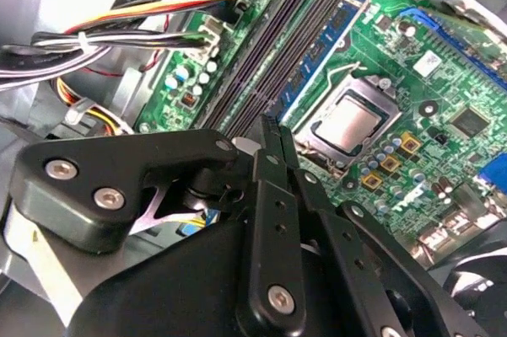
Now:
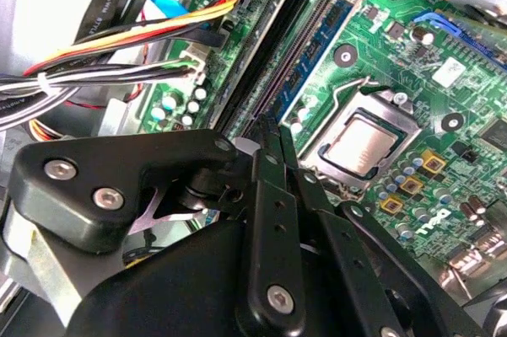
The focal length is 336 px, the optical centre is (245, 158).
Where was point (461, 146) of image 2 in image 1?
[434, 130]
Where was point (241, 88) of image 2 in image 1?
[247, 66]
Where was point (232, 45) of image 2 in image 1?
[242, 25]
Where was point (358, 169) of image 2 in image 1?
[344, 146]
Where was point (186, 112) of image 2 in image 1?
[197, 83]
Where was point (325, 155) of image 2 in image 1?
[316, 131]
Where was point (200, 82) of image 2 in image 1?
[213, 55]
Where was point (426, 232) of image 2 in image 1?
[401, 209]
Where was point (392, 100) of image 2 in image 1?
[378, 85]
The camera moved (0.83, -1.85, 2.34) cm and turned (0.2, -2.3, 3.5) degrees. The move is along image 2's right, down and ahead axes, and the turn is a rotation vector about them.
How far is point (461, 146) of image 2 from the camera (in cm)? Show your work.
Same point in image 1: (434, 130)
Lens distortion: small
Corrected for the turn = (434, 130) rotated by (-0.2, 2.3, -3.5) degrees = (450, 118)
Disparity in y = 118 − 146 = -28 px
Pixels from centre = 118 − 158 = -40 px
Depth = (focal length × move down − pixels from centre × move ahead) / disparity = (336 × (-1.85) − (-40) × 2.34) / (-28) = (-621.6 − (-93.6)) / (-28) = -528 / (-28) = 18.9 cm
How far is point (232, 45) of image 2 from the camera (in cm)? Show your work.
Same point in image 1: (242, 25)
Lens distortion: small
Corrected for the turn = (242, 25) rotated by (-0.2, 2.3, -3.5) degrees = (247, 26)
Disparity in y = 26 − 45 = -19 px
Pixels from centre = 26 − 158 = -132 px
Depth = (focal length × move down − pixels from centre × move ahead) / disparity = (336 × (-1.85) − (-132) × 2.34) / (-19) = (-621.6 − (-308.88)) / (-19) = -312.72 / (-19) = 16.5 cm
